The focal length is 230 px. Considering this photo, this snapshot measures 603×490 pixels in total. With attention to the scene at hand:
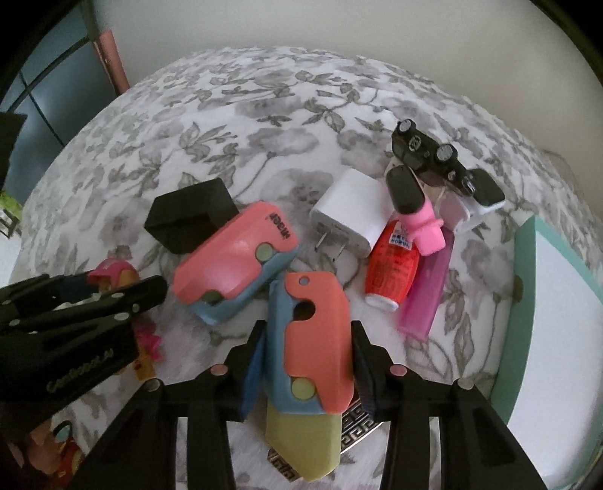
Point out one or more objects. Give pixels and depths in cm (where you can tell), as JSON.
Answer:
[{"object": "floral cloth", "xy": [234, 113], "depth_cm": 21.6}, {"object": "teal-edged tray", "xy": [527, 279]}, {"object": "coral-and-blue toy cutter", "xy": [309, 354], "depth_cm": 9.6}]

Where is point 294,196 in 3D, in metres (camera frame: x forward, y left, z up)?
(0.163, 0.008, 0.050)

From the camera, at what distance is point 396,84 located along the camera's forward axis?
0.248 m

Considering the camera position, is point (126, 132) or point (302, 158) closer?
point (302, 158)

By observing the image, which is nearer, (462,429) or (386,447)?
(462,429)

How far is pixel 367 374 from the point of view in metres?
0.077

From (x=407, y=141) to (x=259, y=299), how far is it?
134 mm

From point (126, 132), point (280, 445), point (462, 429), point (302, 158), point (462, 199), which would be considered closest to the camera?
point (462, 429)

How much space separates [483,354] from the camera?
11.4cm

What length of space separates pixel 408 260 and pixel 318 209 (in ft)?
0.192

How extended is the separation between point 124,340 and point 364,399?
0.095 metres

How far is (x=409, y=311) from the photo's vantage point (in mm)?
121

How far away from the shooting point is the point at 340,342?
3.90 inches

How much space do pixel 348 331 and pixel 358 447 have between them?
72mm

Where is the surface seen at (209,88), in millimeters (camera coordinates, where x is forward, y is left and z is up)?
(261, 149, 277)

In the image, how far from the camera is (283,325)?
106mm

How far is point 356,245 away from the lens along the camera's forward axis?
0.134 m

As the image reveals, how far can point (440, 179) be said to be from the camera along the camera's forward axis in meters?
0.106
